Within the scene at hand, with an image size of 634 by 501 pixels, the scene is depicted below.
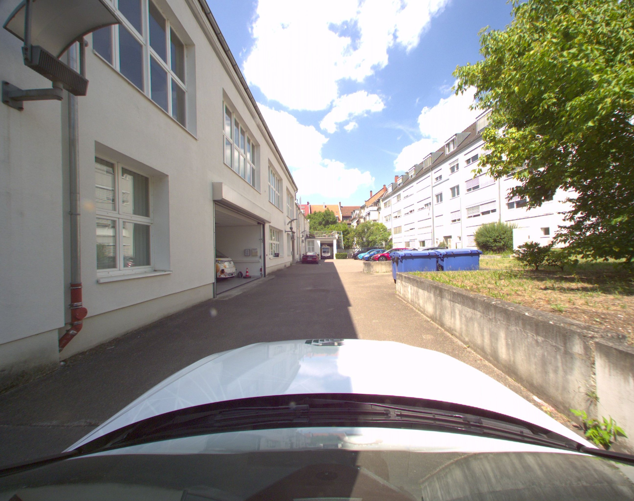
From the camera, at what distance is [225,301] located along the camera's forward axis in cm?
721

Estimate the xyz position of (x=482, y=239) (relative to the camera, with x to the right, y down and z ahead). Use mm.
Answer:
(12202, -716, 18009)

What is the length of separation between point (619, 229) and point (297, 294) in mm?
7601

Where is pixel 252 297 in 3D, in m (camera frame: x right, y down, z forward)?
(-2.24, 1.56, 7.69)

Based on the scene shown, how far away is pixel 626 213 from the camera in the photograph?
426 centimetres

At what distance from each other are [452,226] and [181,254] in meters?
31.1

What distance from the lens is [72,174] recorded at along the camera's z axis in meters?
3.53

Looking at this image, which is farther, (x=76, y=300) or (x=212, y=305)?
(x=212, y=305)

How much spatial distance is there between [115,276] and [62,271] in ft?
4.62

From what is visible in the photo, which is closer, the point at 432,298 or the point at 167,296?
the point at 432,298

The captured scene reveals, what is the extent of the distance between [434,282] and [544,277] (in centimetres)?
226

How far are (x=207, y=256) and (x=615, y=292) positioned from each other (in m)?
8.65

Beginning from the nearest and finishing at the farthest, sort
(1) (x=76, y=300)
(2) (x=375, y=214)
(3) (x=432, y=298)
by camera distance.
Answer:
(1) (x=76, y=300), (3) (x=432, y=298), (2) (x=375, y=214)

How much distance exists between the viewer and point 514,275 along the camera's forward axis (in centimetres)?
530

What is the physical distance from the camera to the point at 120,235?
4785 millimetres

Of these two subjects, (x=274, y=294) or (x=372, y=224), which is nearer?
(x=274, y=294)

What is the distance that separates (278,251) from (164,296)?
14398mm

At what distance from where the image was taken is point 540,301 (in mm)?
2810

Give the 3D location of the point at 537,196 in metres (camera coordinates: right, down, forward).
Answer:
(4.56, -1.09, 4.99)

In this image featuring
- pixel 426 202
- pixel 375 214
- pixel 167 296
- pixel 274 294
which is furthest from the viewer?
pixel 375 214

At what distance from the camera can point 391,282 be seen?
992 cm

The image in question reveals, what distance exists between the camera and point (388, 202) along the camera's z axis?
52.1 m

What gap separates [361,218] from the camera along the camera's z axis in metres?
69.8
